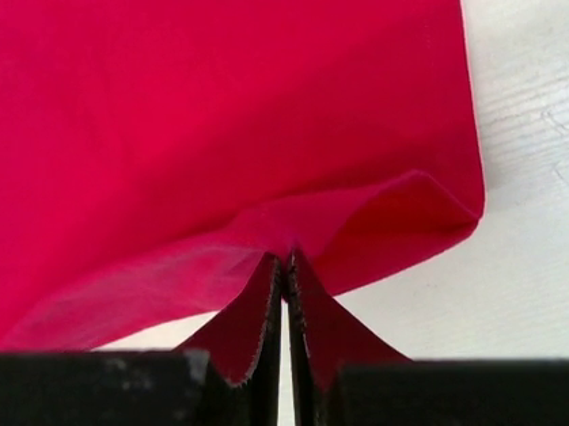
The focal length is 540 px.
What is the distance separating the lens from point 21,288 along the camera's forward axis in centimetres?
33.4

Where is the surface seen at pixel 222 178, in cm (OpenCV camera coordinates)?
(-3.1, -1.8, 27.0)

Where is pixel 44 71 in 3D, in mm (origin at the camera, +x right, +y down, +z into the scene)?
(-125, -74, 276)

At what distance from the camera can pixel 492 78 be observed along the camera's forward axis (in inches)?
8.75

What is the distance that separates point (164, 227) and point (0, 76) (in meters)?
0.120

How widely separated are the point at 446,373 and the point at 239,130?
0.761 feet

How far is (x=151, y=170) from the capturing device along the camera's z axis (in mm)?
278

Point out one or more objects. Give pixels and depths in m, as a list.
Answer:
- hem [390, 212]: 0.245 m

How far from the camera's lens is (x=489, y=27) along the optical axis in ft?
0.708

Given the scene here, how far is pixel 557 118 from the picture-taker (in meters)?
0.221

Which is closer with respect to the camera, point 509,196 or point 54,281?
point 509,196

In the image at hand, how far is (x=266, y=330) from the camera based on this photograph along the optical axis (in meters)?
0.095

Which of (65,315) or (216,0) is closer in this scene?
(216,0)

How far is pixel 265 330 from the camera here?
94 mm

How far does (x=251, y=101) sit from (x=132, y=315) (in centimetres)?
14.9

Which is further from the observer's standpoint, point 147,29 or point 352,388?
point 147,29

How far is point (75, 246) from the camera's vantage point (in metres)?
0.309

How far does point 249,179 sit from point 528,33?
0.141m
